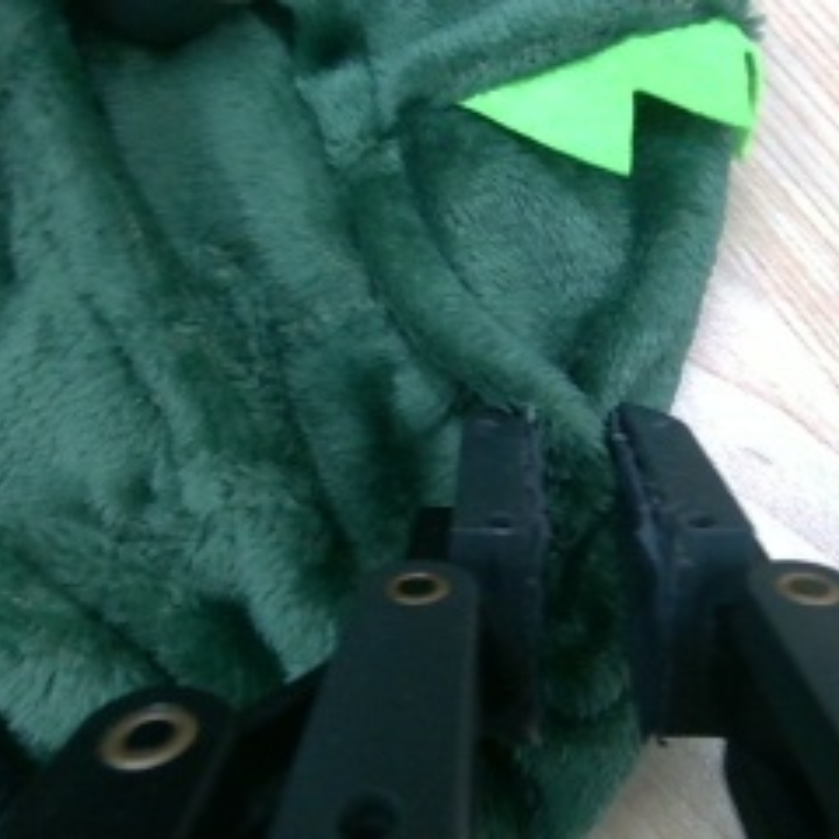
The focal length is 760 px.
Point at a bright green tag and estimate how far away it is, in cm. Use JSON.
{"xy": [630, 92], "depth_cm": 9.0}
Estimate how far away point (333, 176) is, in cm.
9.9
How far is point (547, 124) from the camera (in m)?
0.095
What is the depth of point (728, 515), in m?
0.073
